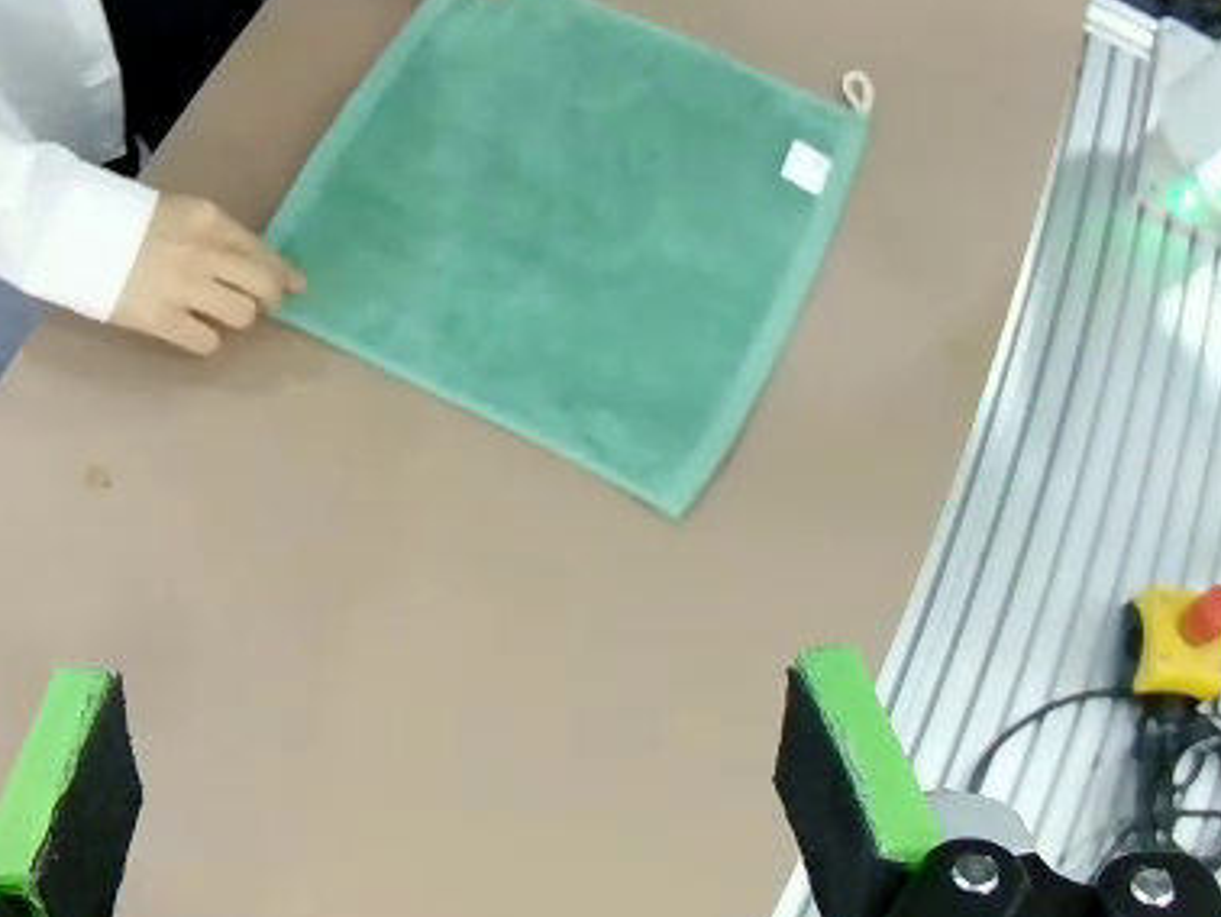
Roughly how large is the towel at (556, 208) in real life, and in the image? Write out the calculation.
True size: about 34.8 cm
Opposite edges: (348, 103), (789, 326)
Size in the image = sqrt((789 - 348)^2 + (326 - 103)^2) = 494 px
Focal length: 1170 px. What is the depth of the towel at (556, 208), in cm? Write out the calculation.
Distance from the camera = focal length * true size / size in the image = 1170 * 34.8 / 494 = 82.4 cm
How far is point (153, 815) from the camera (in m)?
0.652
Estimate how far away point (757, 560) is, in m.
0.702
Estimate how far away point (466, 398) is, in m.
0.746
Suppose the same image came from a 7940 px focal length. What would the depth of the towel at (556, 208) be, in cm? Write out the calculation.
Distance from the camera = focal length * true size / size in the image = 7940 * 34.8 / 494 = 559.3 cm
